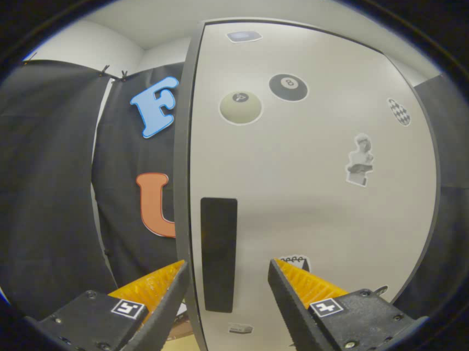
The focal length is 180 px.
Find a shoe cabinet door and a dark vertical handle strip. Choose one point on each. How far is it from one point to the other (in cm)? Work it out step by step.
Shoe cabinet door: at (312, 214), depth ≈ 17.0 cm
Dark vertical handle strip: at (219, 254), depth ≈ 18.0 cm
Offset across the image ≈ 10.8 cm
Depth offset = 18.0 - 17.0 = 1.0 cm
Straight-line distance = sqrt(offset across the image^2 + depth offset^2) = sqrt(10.8^2 + 1.0^2) = 10.8 cm
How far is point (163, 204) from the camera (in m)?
0.741
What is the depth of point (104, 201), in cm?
76.4
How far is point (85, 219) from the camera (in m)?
0.683
